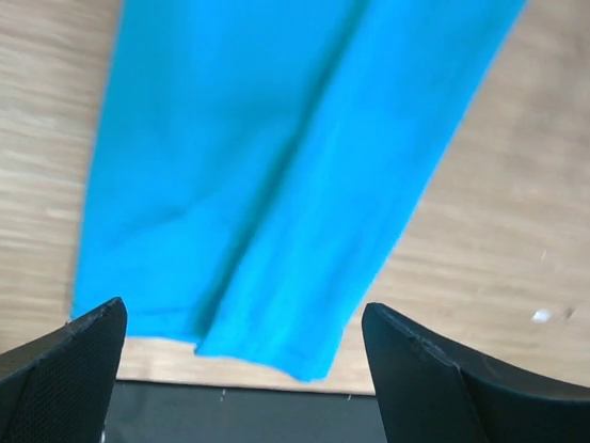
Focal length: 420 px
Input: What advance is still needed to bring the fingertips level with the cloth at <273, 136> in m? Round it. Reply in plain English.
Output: Looking down the gripper's axis, the fingertips are behind the cloth at <273, 136> by 0.13 m.
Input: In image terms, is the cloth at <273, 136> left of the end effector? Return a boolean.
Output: False
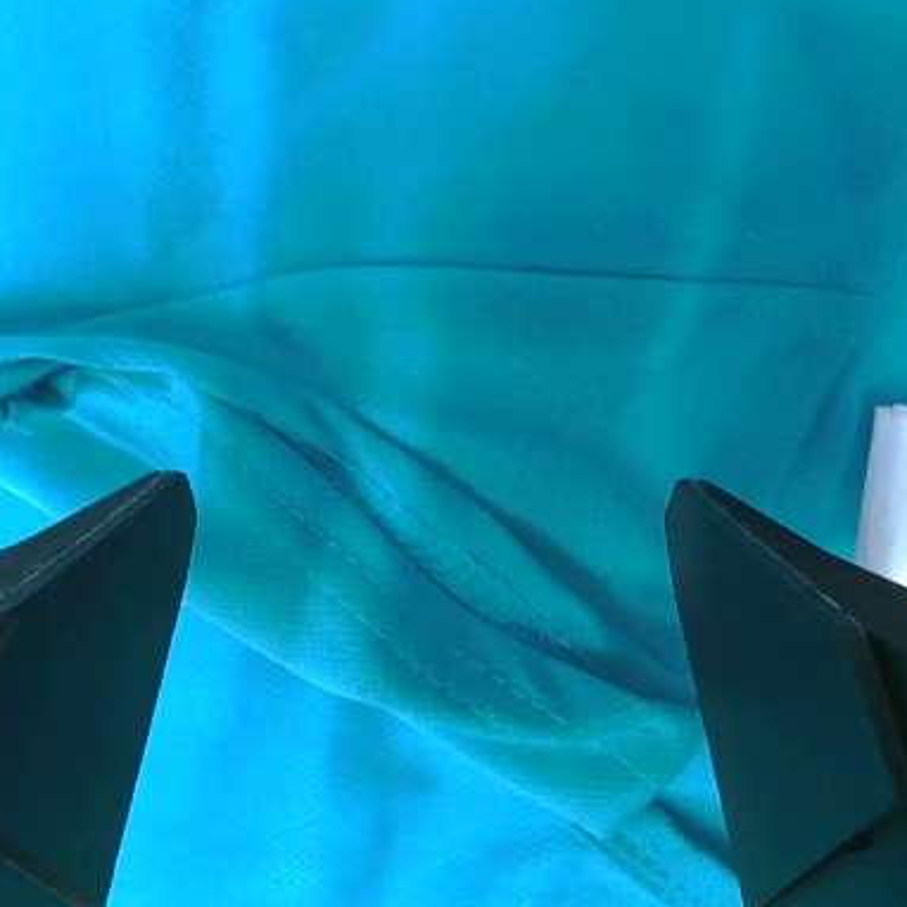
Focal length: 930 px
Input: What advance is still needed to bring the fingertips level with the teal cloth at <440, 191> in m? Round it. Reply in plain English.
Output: Looking down the gripper's axis, the fingertips are behind the teal cloth by 0.04 m.
